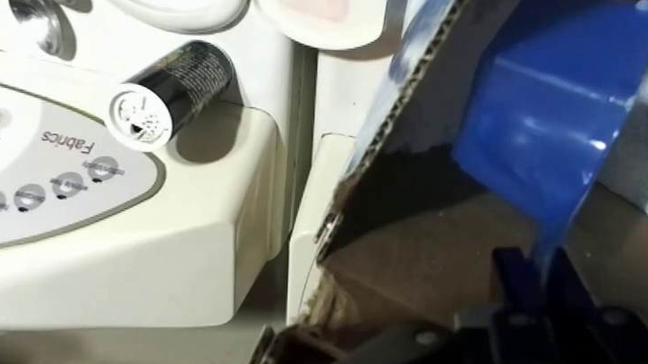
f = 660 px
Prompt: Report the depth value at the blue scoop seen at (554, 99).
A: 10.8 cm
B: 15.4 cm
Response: B

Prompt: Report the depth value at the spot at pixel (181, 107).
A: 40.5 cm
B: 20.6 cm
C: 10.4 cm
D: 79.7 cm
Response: A

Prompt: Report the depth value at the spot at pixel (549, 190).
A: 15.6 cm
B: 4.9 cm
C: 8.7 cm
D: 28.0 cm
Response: A

